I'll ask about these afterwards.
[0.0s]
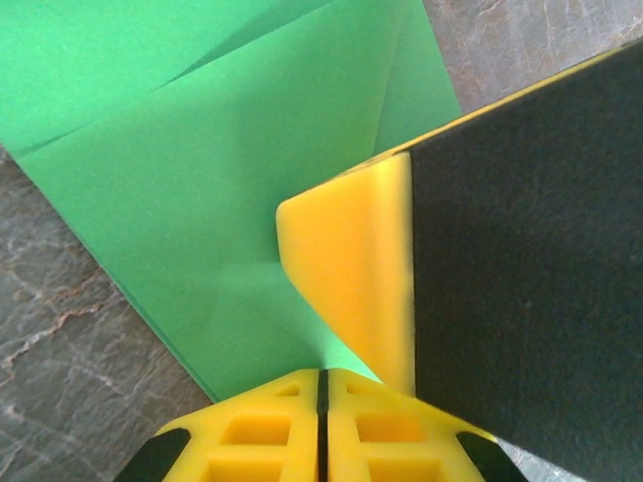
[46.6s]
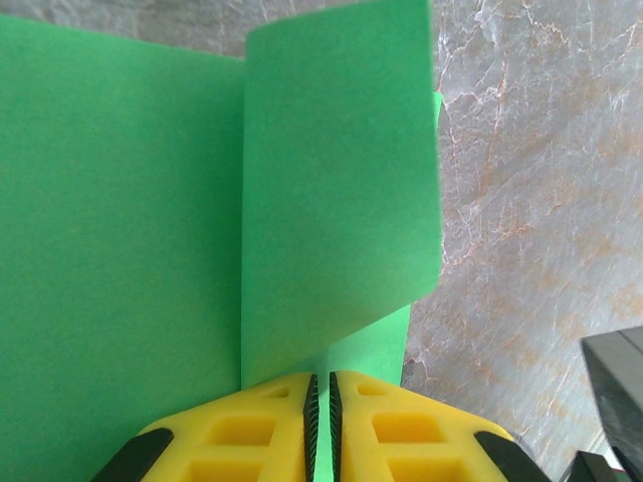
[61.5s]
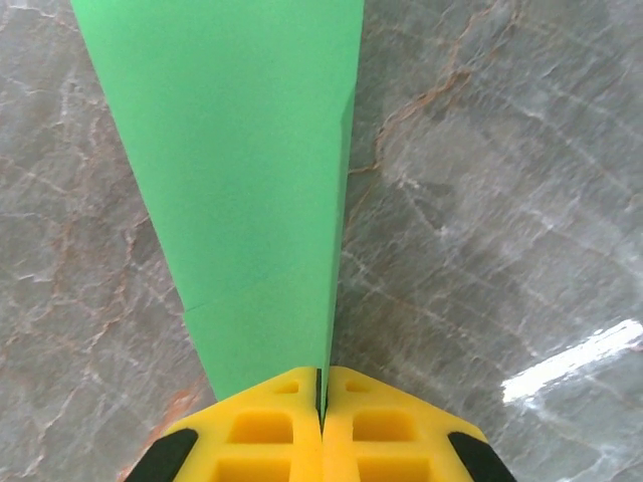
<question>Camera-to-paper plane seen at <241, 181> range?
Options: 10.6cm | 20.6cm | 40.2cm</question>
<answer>10.6cm</answer>
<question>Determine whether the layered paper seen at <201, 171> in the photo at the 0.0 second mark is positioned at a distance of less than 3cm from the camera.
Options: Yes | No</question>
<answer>No</answer>
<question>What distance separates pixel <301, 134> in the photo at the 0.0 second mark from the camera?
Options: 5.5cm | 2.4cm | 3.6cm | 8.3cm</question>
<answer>8.3cm</answer>
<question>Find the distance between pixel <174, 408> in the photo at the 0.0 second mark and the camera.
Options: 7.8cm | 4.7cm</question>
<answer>7.8cm</answer>
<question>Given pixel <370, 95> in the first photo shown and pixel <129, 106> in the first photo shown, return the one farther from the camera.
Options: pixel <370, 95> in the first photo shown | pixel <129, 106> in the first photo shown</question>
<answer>pixel <370, 95> in the first photo shown</answer>
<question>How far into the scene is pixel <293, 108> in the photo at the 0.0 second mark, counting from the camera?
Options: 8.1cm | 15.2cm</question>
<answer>8.1cm</answer>
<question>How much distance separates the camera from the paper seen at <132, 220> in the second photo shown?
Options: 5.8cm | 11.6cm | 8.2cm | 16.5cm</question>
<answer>5.8cm</answer>
